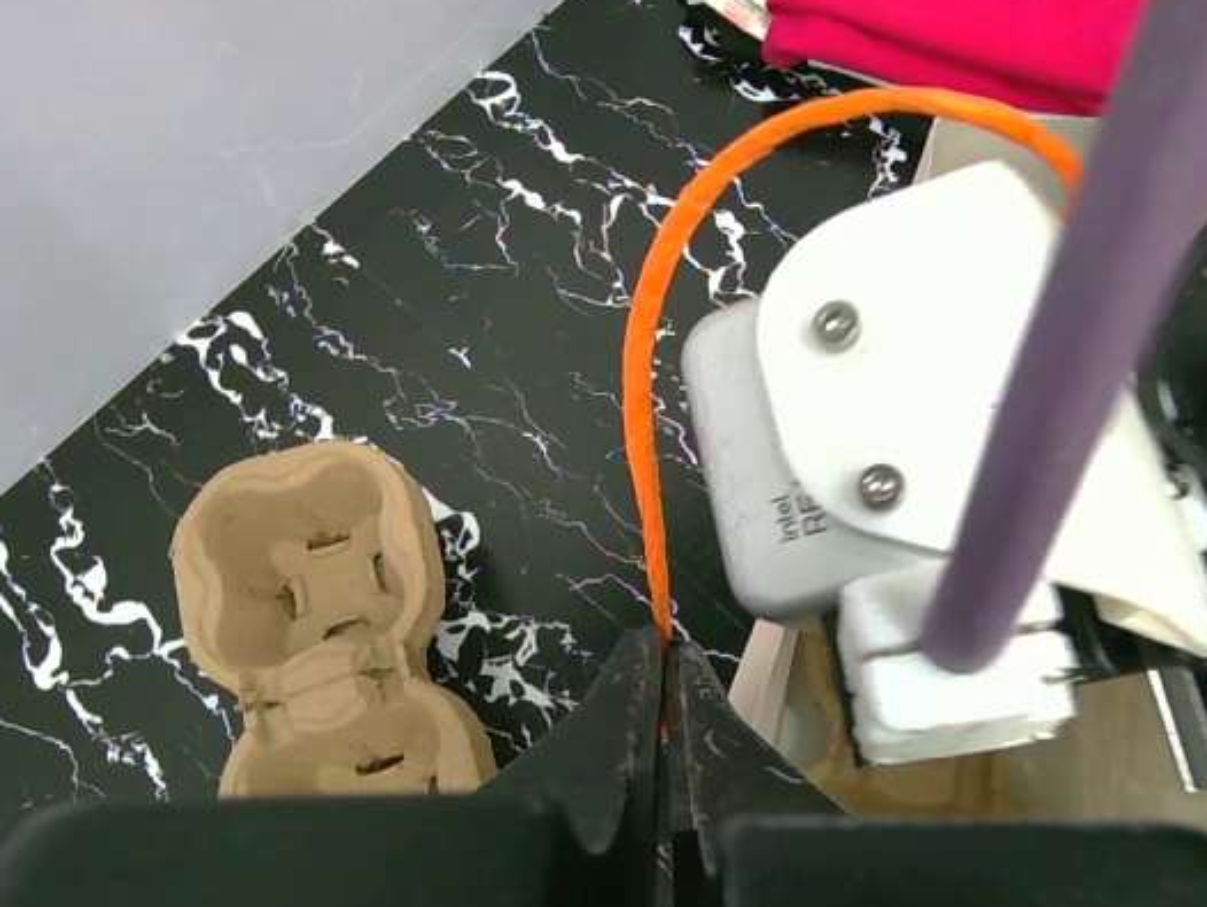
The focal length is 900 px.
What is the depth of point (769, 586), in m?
0.105
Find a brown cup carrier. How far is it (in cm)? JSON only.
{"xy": [308, 570], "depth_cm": 42.0}
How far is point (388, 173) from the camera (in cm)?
51.4
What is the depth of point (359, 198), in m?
0.511
